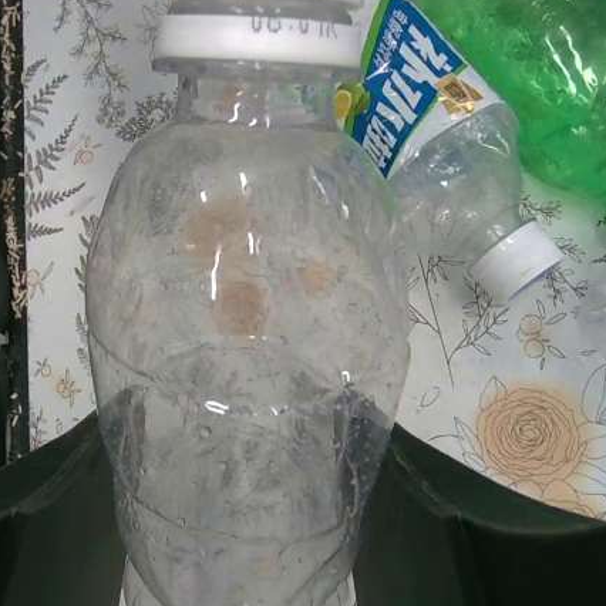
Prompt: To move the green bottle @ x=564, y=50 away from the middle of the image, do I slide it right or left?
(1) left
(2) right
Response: (2) right

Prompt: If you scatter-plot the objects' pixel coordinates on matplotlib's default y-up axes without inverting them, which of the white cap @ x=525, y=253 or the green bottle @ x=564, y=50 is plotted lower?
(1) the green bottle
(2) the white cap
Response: (1) the green bottle

